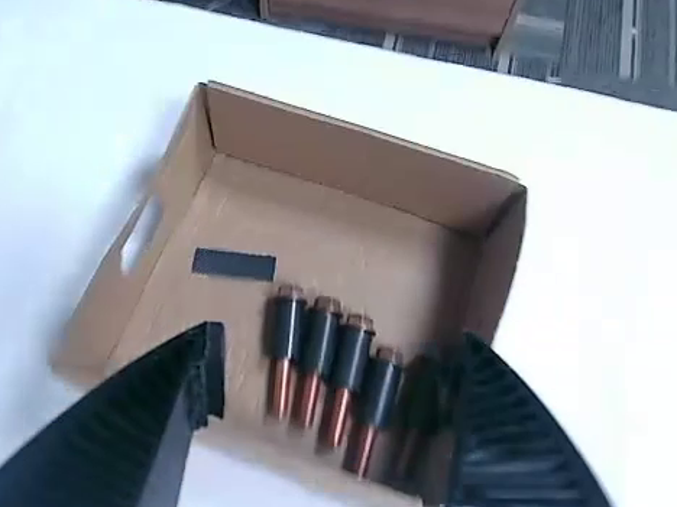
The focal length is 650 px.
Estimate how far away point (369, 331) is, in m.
0.357
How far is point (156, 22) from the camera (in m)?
0.469
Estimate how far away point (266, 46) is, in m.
0.456
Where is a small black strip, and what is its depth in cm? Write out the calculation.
Position in the image: (235, 265)
Edges: (193, 260), (275, 268)
Size in the image = √((275 − 193)² + (268 − 260)²) = 82 px
Physical size ≈ 5.0 cm
Distance = focal length × physical size / size in the image = 650 × 5.0 / 82 = 39.6 cm
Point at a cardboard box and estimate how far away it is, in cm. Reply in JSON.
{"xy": [356, 143], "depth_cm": 36.2}
